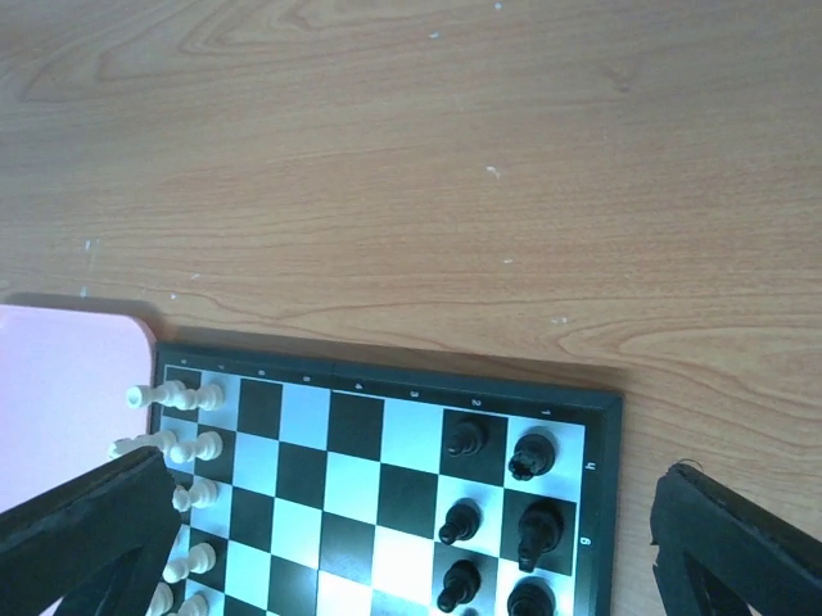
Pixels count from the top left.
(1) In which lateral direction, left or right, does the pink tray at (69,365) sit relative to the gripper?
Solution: Confirmed: left.
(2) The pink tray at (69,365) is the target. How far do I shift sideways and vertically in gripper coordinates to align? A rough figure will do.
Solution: The sideways and vertical offset from the gripper's axis to the pink tray at (69,365) is 27 cm to the left and 14 cm down.
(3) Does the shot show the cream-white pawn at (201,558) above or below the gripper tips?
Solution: The cream-white pawn at (201,558) appears below the gripper tips in the shot.
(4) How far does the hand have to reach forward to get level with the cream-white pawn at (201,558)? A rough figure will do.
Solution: It's 12 cm.
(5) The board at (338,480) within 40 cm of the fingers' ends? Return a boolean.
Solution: true
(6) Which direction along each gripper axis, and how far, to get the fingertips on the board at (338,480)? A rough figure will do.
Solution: The hand-frame displacement from the fingertips to the board at (338,480) is 4 cm to the left, 12 cm down and 13 cm forward.
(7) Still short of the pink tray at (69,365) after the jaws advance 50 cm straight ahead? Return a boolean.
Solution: false
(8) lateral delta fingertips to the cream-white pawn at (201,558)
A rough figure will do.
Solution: 13 cm to the left to line up with the cream-white pawn at (201,558).
